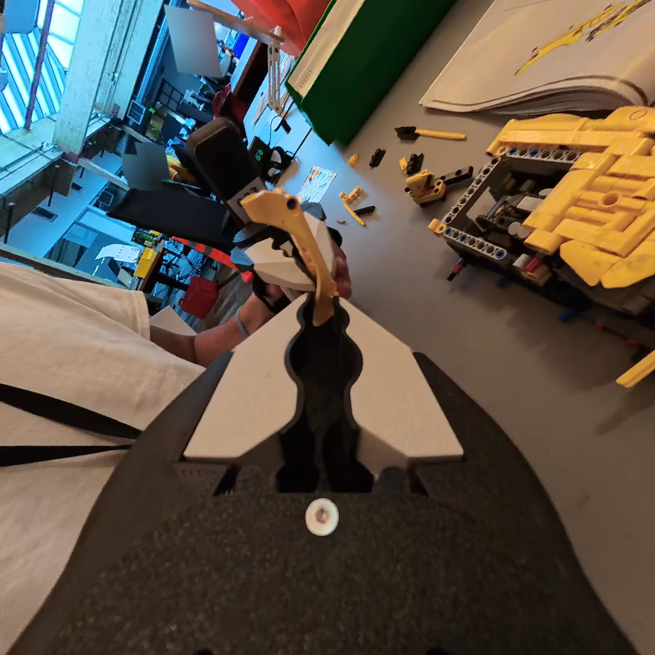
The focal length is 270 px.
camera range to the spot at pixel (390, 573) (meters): 0.043
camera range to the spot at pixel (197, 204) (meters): 1.256
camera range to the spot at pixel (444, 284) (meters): 0.248
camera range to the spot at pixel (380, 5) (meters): 0.360
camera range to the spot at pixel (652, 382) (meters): 0.139
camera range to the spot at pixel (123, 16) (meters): 4.372
